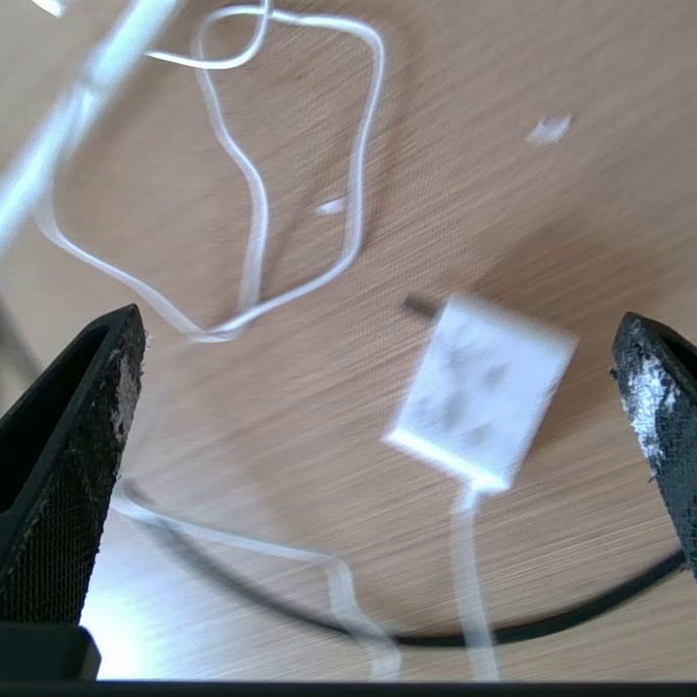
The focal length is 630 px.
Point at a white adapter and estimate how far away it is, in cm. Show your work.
Pixel: (497, 356)
Edges: (419, 366), (541, 420)
Size in the image = √((541 − 419)² + (420 − 366)²) = 133 px
Actual size ≈ 4.2 cm
Distance from the camera = focal length × actual size / size in the image = 630 × 4.2 / 133 = 19.9 cm
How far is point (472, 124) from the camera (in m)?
0.245
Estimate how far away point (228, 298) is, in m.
0.288
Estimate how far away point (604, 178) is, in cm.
22.9
